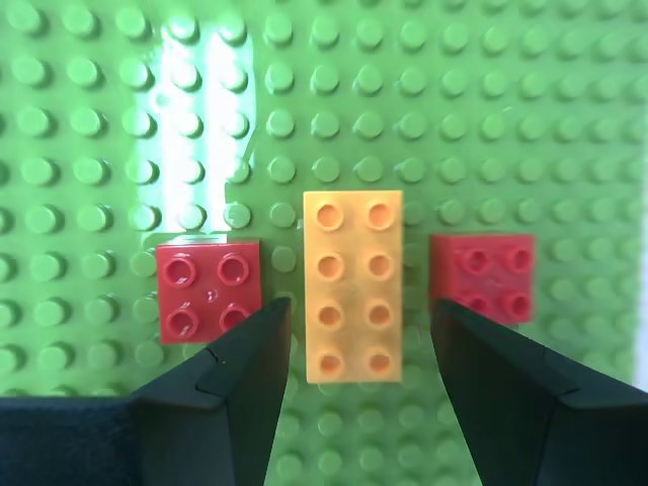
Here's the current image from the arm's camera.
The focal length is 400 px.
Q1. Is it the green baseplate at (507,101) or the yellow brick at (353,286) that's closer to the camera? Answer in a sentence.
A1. Of the yellow brick at (353,286) and the green baseplate at (507,101), the one nearer the lens is the yellow brick.

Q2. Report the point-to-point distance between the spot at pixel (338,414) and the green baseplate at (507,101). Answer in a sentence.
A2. The vector from the spot at pixel (338,414) to the green baseplate at (507,101) has a length of 136 millimetres.

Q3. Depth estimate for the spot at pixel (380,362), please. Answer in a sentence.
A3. Relative to the camera, the spot at pixel (380,362) sits at a depth of 132 millimetres.

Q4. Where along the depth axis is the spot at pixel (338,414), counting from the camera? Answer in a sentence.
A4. Measured from the camera, the spot at pixel (338,414) is 156 millimetres away.

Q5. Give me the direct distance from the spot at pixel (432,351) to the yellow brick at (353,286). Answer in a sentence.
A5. A straight line from the spot at pixel (432,351) to the yellow brick at (353,286) would be 54 millimetres long.

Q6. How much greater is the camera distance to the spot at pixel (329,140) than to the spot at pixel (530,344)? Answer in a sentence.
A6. The depth of the spot at pixel (329,140) exceeds that of the spot at pixel (530,344) by 67 millimetres.

